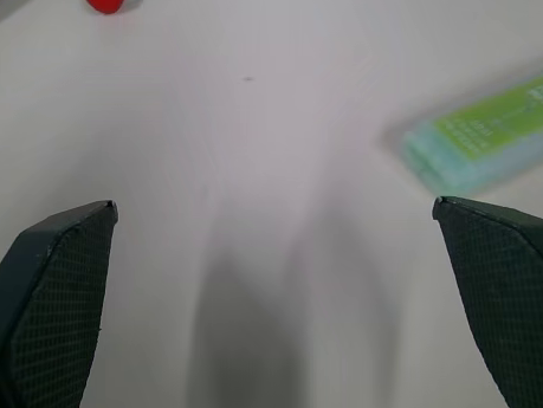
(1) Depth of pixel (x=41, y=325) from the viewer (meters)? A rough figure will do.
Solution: Somewhere near 0.06 meters.
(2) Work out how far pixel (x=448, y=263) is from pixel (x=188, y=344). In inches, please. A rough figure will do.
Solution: 3 inches
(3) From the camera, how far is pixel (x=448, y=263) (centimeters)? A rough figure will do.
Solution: Close to 13 centimeters.
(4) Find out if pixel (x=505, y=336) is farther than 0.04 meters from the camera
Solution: yes
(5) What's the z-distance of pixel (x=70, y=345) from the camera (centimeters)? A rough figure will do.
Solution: Around 7 centimeters.
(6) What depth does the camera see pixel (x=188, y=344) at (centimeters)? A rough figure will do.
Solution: The depth is 12 centimeters.
